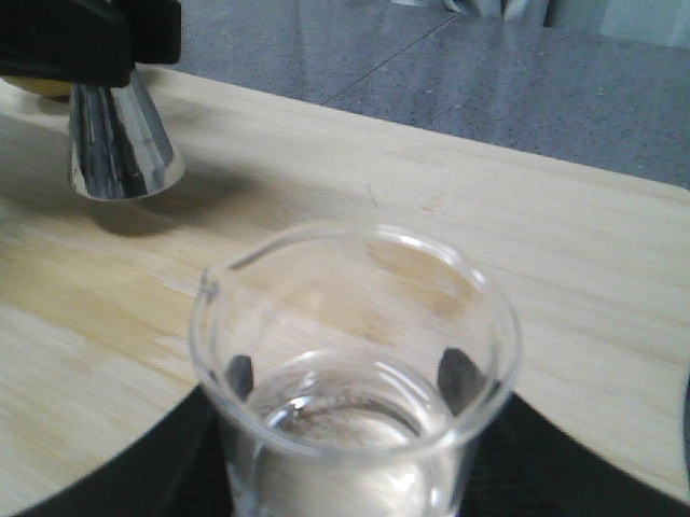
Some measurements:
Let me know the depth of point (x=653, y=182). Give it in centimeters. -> 23.9 centimeters
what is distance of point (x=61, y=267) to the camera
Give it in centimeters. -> 18.0 centimeters
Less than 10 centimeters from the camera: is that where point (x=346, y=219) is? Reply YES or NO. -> NO
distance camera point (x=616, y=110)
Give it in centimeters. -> 35.7 centimeters
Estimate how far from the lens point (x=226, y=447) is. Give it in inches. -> 3.4 inches
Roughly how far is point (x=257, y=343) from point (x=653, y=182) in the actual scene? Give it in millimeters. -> 194 millimeters
